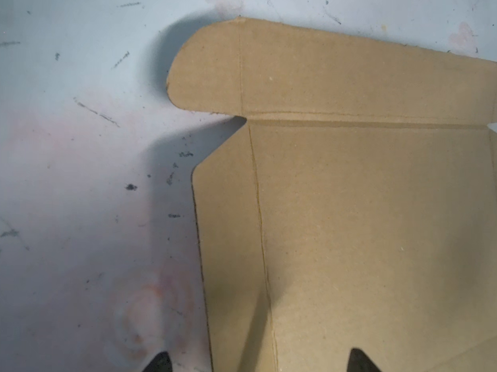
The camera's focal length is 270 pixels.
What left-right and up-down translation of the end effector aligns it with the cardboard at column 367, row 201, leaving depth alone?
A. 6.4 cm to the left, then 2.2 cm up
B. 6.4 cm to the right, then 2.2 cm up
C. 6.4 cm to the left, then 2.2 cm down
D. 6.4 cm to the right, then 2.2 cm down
B. 6.4 cm to the right, then 2.2 cm up
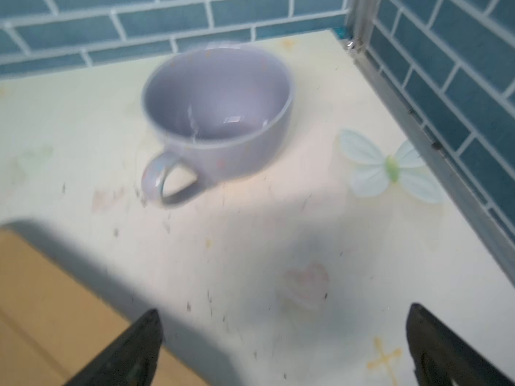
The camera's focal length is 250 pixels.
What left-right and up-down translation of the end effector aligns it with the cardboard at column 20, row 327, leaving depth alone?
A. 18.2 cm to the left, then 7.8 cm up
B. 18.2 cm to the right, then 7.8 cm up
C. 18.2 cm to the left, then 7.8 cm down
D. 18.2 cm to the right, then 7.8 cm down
C. 18.2 cm to the left, then 7.8 cm down
